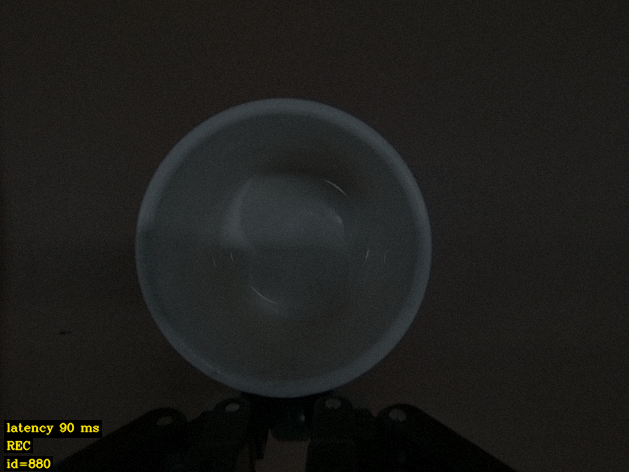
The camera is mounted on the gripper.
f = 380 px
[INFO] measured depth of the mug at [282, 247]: 186 mm
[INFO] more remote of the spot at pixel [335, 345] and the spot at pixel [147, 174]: the spot at pixel [147, 174]
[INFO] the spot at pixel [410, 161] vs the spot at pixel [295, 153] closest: the spot at pixel [295, 153]
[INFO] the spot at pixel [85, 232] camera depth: 206 mm
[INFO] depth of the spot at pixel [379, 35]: 201 mm
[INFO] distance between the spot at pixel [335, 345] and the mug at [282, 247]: 60 mm
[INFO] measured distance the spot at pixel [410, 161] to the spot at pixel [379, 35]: 69 mm
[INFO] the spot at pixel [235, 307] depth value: 168 mm
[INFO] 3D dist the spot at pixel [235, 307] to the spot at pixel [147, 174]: 93 mm
